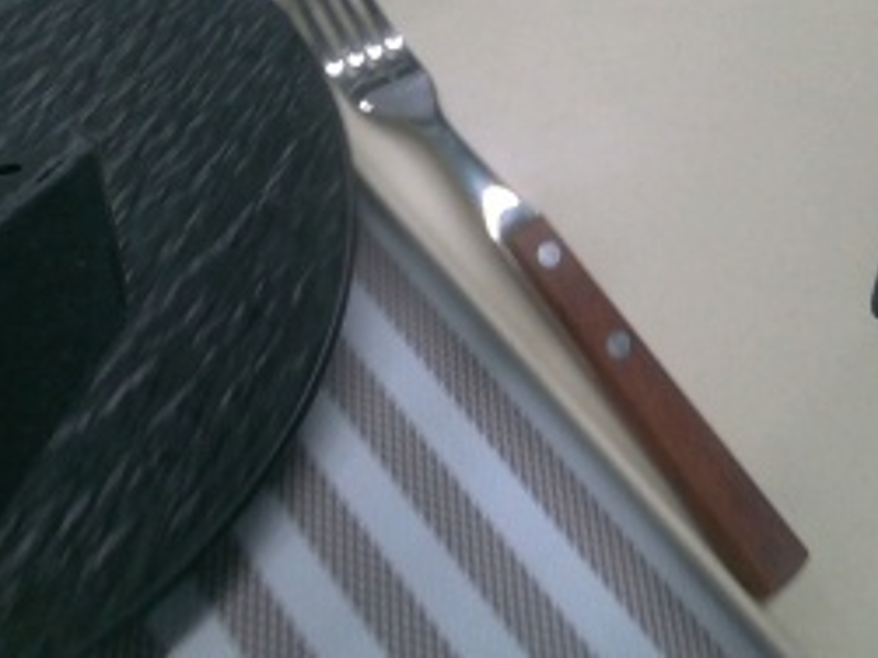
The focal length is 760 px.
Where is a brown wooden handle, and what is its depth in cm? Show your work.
Position in the image: (757, 544)
Endpoints: (511, 229), (786, 583)
Size in pixels = sqrt((786 - 511)^2 + (583 - 229)^2) = 448 px
Actual size ≈ 10.0 cm
Distance from the camera = focal length * actual size / size in pixels = 760 * 10.0 / 448 = 17.0 cm
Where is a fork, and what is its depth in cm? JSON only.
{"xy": [383, 82], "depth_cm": 21.5}
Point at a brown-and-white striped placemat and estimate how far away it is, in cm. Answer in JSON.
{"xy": [442, 533], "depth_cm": 16.8}
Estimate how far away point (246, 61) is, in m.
0.19
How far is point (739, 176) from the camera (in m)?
0.22
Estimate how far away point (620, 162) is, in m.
0.21
